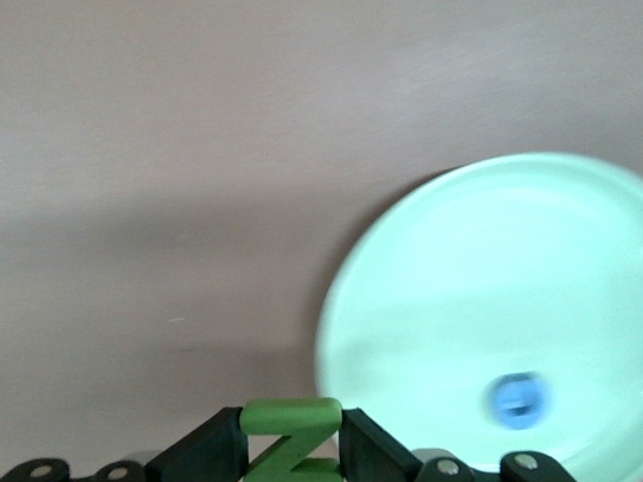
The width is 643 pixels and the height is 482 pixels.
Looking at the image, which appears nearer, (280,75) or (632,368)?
(280,75)

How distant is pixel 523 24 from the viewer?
0.223m

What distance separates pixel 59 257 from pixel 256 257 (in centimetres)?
10.3

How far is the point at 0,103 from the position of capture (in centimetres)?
22.5

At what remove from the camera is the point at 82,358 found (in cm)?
24.7

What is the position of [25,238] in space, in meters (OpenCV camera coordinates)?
(-0.153, -0.001, 0.236)

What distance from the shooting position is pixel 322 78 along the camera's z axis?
0.226m

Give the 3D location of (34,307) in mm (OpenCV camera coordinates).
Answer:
(-153, 35, 242)

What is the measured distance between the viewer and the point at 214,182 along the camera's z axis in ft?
0.765

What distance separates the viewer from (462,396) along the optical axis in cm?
25.0

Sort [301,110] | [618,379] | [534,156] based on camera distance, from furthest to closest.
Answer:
[618,379], [301,110], [534,156]

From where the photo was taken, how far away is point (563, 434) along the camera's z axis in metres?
0.254

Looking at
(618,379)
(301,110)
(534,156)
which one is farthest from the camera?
(618,379)

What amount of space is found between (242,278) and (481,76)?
0.519 feet

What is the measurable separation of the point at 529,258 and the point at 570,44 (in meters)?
0.108

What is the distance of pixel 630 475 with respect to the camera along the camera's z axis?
0.775 feet

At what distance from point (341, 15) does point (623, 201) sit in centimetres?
16.4

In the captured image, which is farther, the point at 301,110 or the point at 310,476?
the point at 301,110

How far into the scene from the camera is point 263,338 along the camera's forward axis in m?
0.247

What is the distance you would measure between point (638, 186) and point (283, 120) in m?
0.170

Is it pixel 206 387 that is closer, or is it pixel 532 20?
pixel 532 20

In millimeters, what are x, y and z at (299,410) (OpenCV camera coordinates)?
(-7, 52, 140)

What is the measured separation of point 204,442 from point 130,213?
0.480 feet
